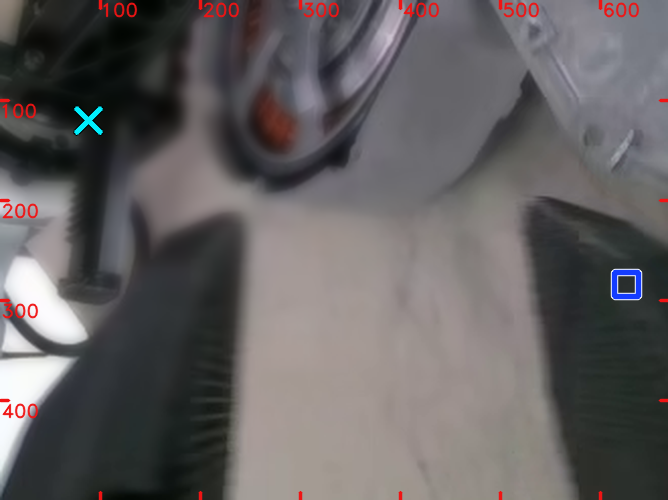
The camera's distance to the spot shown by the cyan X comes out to 199 mm.
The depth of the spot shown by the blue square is 75 mm.
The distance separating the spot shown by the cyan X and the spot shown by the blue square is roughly 157 mm.
